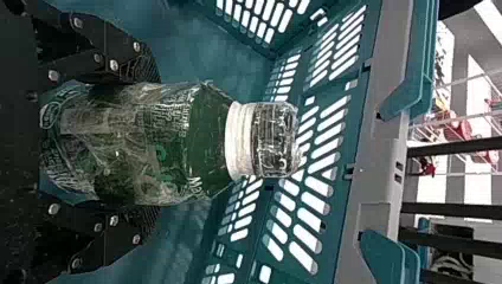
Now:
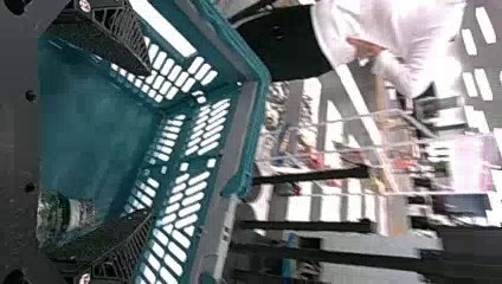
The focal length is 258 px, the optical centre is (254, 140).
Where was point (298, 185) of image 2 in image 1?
[432, 162]
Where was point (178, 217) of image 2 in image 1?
[310, 160]
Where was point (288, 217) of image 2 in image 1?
[417, 199]
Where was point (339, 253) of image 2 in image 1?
out of view
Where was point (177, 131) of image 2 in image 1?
[293, 67]
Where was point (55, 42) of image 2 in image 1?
out of view
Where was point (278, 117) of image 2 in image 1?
hidden
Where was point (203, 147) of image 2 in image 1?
[334, 69]
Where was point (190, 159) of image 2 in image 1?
[317, 88]
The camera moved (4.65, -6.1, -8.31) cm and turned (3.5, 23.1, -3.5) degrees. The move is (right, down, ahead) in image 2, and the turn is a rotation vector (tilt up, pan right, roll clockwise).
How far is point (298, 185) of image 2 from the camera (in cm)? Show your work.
In image 1: (432, 162)
Lens distortion: small
Corrected for the turn = (432, 162) rotated by (-3.5, -23.1, 3.5) degrees = (305, 180)
Shift in x = 305 − 298 = 7 px, too small to triangulate
Depth by eye ≈ 234.4 cm
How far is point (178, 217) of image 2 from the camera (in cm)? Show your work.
In image 1: (310, 160)
Lens distortion: small
Corrected for the turn = (310, 160) rotated by (-3.5, -23.1, 3.5) degrees = (203, 176)
Shift in y = 176 − 217 = -41 px
Pixels from centre = 176 − 140 = 36 px
Depth = (focal length × move down − pixels from centre × move ahead) / shift = (258 × (-6.1) − 36 × (-8.31)) / (-41) = (-1573.8 − (-299.16)) / (-41) = -1274.64 / (-41) = 31.1 cm
